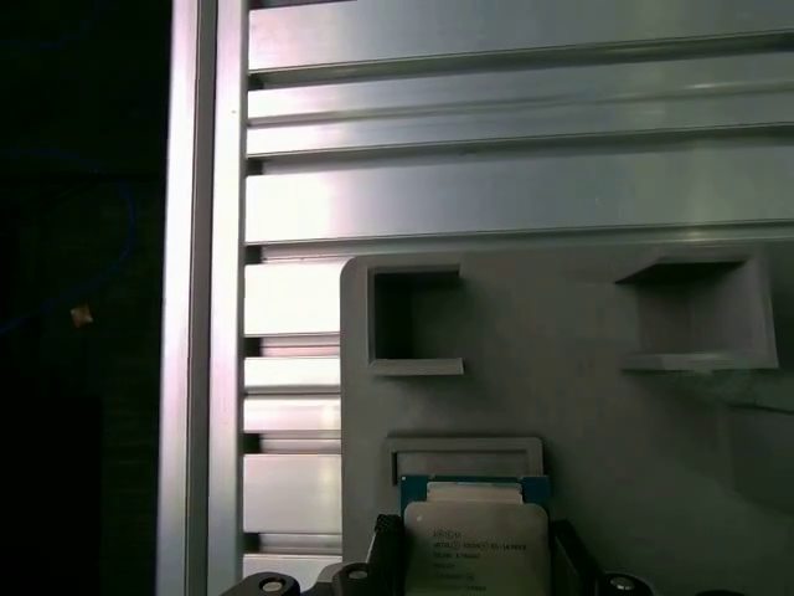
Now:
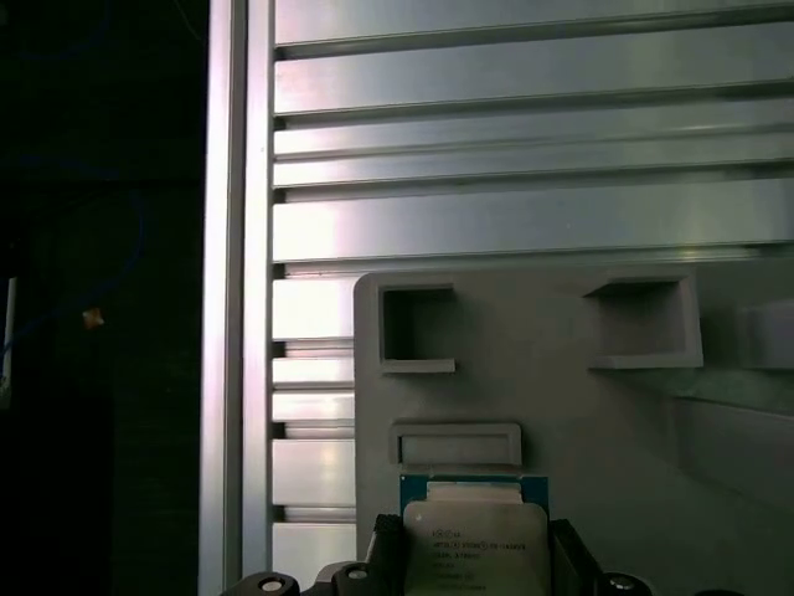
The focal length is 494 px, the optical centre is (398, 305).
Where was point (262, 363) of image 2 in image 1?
[232, 363]
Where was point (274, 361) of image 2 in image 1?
[247, 361]
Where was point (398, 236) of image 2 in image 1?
[393, 213]
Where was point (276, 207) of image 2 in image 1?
[249, 180]
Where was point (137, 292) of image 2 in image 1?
[127, 289]
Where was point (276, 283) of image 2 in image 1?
[248, 269]
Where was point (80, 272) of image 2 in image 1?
[69, 269]
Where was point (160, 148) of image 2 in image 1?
[152, 141]
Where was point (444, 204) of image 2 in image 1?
[448, 175]
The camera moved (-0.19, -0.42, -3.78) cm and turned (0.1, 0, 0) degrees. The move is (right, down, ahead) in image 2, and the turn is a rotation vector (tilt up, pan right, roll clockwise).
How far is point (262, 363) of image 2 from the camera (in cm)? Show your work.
Same point in image 1: (232, 363)
Lens distortion: small
Without the rotation = (232, 363) rotated by (-0.1, 0, 0) degrees = (232, 364)
Parallax in x = 232 − 262 = -30 px
Pixels from centre = 232 − 398 = -166 px
Depth = (focal length × move right − pixels from centre × move ahead) ÷ parallax = (494 × (-0.19) − (-166) × (-3.78)) ÷ (-30) = (-93.86 − 627.48) ÷ (-30) = -721.34 ÷ (-30) = 24.0 cm
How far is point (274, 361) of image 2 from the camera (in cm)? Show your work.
Same point in image 1: (247, 361)
Lens distortion: small
Without the rotation = (247, 361) rotated by (-0.1, 0, 0) degrees = (247, 362)
Parallax in x = 247 − 274 = -27 px
Pixels from centre = 247 − 398 = -151 px
Depth = (focal length × move right − pixels from centre × move ahead) ÷ parallax = (494 × (-0.19) − (-151) × (-3.78)) ÷ (-27) = (-93.86 − 570.78) ÷ (-27) = -664.64 ÷ (-27) = 24.6 cm
